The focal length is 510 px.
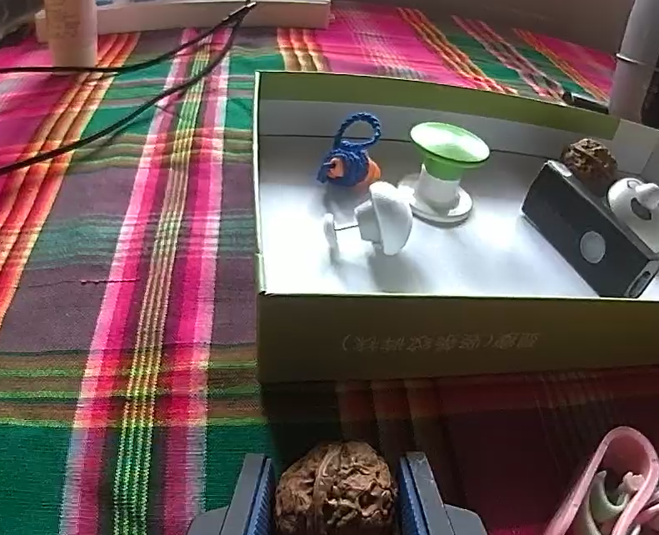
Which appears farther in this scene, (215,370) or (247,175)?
(247,175)

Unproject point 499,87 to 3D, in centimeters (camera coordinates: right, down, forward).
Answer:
(12.4, -13.6, 35.1)

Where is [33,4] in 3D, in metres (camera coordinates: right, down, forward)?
(-0.342, -0.323, 0.475)

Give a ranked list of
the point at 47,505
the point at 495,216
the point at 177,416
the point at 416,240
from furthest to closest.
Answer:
the point at 495,216 > the point at 416,240 > the point at 177,416 > the point at 47,505

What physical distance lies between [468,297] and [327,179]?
0.104 m

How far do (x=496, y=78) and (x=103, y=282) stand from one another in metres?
0.328

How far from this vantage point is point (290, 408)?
0.139m

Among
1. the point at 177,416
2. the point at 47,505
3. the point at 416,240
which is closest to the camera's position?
the point at 47,505

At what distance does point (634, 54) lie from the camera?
0.288 meters

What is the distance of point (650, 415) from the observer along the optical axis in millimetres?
149

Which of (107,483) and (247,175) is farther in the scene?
(247,175)

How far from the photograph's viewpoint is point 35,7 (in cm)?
46.8

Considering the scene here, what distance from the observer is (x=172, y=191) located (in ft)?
0.689

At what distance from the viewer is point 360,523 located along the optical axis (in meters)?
0.095

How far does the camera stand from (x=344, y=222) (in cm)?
19.9

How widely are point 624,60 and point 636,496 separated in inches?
12.12

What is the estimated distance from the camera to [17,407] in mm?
127

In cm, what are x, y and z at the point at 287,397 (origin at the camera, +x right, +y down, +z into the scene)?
(-1.2, 3.7, 14.1)

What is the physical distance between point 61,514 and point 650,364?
0.660ft

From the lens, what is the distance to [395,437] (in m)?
0.135

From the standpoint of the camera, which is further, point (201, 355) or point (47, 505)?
point (201, 355)

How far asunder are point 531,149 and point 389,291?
0.147 metres

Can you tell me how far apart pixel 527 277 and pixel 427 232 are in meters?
0.043
